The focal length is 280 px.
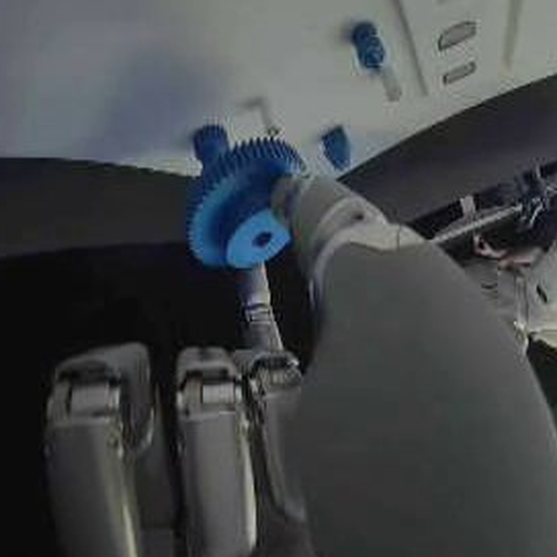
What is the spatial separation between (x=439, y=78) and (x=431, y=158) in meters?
0.167

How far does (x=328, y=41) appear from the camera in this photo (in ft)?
0.408

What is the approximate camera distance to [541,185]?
808 millimetres

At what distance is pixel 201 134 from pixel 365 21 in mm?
105

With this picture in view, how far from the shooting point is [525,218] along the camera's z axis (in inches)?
40.00

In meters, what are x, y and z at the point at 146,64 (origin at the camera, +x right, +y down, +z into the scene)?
(-0.061, -0.077, 0.106)

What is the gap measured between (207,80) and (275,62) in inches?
1.38

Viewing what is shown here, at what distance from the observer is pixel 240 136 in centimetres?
18.0

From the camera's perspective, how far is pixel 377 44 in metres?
0.116

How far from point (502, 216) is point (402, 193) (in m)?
1.254

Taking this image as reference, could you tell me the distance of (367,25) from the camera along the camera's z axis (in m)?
0.116

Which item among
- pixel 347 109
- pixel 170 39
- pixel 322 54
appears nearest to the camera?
pixel 170 39

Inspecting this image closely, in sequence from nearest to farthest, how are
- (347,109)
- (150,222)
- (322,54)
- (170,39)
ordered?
1. (170,39)
2. (322,54)
3. (347,109)
4. (150,222)

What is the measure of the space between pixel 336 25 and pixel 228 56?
5.3 cm

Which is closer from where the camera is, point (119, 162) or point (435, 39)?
point (435, 39)

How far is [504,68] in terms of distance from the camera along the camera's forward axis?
0.140 m

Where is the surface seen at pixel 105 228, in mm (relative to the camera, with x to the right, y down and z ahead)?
(-160, -40, 230)

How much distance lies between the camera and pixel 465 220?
134.1 cm

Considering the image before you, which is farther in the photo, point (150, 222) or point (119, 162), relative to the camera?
point (150, 222)

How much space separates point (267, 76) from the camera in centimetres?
13.9

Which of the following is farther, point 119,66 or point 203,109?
point 203,109

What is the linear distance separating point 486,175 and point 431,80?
372 millimetres

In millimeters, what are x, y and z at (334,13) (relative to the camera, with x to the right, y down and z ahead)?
(22, -102, 108)
